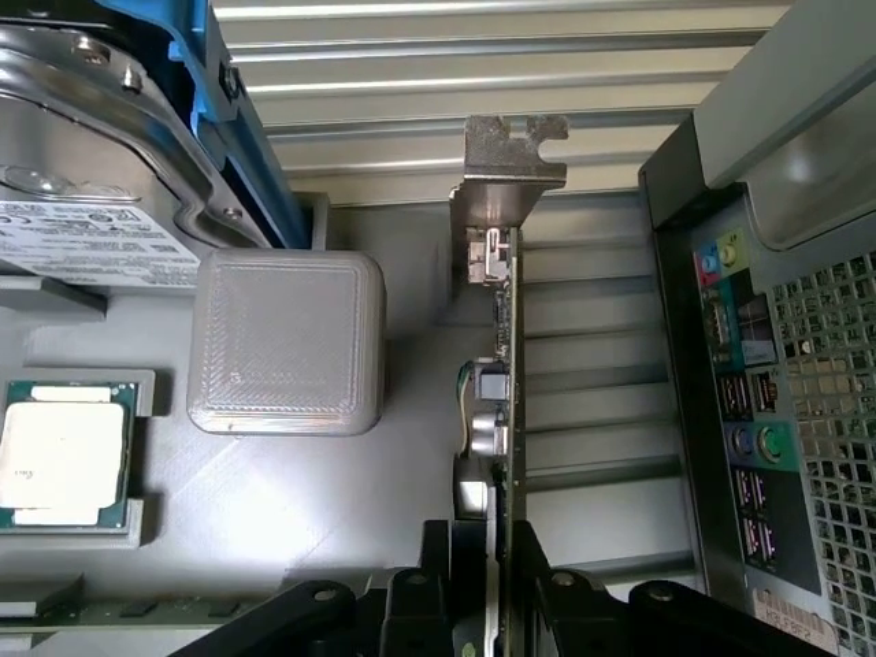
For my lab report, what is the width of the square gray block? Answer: Approximately 0.027 m
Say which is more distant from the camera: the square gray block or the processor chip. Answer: The processor chip
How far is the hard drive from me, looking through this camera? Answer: Approximately 0.108 m
